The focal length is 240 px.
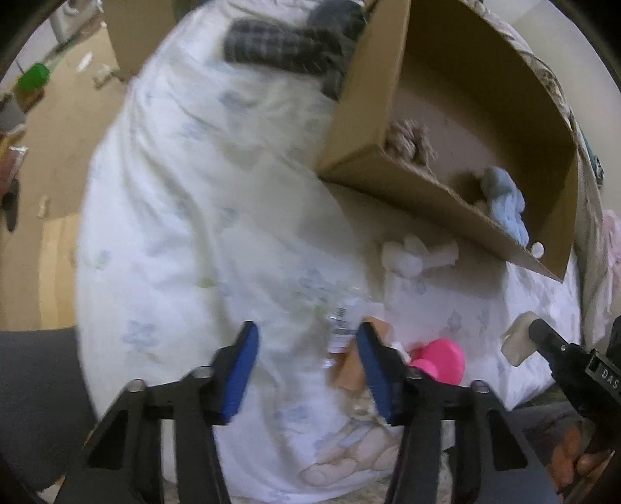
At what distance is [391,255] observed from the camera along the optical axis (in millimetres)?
154

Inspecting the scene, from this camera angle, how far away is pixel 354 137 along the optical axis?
107 mm

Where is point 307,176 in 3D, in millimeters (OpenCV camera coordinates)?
(0, -63, 165)

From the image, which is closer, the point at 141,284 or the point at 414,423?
the point at 414,423

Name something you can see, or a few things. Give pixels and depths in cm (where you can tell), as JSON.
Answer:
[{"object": "open cardboard box", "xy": [365, 109], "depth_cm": 10.1}, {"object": "fluffy light-blue scrunchie", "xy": [505, 202], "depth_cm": 16.8}, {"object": "dark plaid cloth", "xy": [280, 50]}, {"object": "white flowered bedsheet", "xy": [186, 202], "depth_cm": 14.2}, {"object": "small beige scrunchie", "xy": [408, 144], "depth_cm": 16.9}, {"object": "clear labelled packet", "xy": [342, 333]}]

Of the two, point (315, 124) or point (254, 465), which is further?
point (315, 124)

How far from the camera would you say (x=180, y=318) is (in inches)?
5.15

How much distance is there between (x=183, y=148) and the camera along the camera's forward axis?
145 mm

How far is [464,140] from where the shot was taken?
0.20 m

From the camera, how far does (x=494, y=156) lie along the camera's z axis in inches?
8.13

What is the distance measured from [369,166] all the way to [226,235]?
95 mm

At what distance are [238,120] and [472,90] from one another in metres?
0.26

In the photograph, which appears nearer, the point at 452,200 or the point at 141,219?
the point at 452,200

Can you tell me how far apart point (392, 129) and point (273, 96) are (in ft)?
0.36

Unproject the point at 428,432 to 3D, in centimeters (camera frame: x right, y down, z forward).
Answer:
(3.3, 4.6, 4.7)

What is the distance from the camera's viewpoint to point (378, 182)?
13.0cm

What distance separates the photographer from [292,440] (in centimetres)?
13.4

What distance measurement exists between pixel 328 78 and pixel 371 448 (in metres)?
0.34
